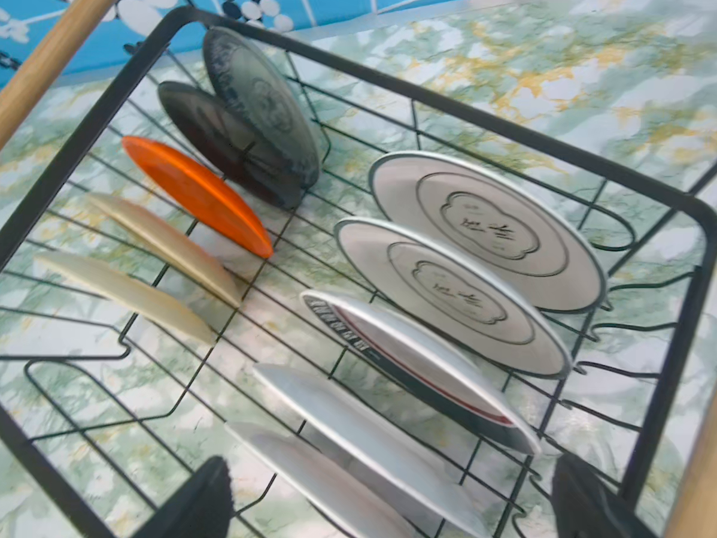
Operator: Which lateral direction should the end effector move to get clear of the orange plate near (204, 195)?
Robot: right
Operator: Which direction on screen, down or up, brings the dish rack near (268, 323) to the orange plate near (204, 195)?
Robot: up
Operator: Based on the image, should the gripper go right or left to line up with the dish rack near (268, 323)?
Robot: left
